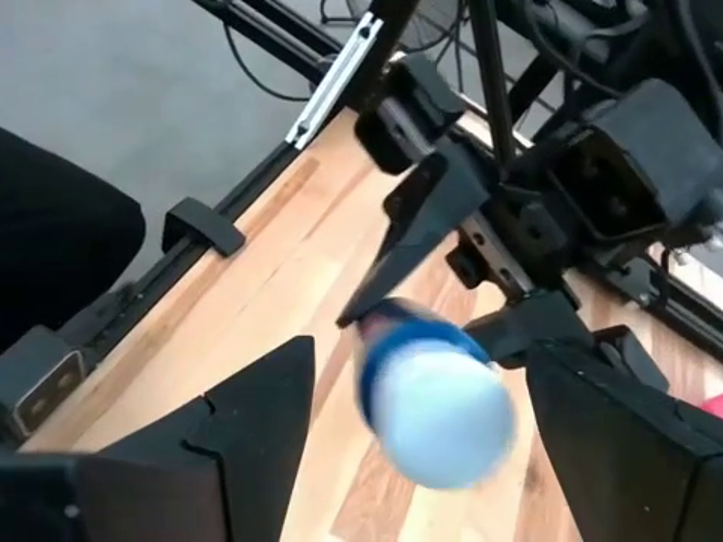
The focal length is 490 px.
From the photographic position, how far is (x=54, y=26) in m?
1.706

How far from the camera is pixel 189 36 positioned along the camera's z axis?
1.944 m

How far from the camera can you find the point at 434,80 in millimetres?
205

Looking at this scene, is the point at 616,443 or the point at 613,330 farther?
the point at 613,330

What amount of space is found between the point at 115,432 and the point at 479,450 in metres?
0.283

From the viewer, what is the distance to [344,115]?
570 mm

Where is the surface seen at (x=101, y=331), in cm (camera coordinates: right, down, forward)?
(-17.5, 4.1, 33.4)

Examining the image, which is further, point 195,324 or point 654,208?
point 195,324

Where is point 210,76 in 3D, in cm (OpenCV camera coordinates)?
(-57.2, -73.9, 186.9)

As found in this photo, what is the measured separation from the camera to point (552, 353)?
92mm

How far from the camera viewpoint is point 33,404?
26.2cm

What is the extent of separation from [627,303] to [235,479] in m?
0.625

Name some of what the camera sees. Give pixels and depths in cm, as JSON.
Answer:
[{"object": "cap", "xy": [420, 395], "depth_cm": 9.3}]

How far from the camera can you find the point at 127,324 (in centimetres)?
34.5

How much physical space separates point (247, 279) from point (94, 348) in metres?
0.121

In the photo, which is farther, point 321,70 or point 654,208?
point 321,70

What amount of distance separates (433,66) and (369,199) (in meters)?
0.305

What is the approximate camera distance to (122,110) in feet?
5.294
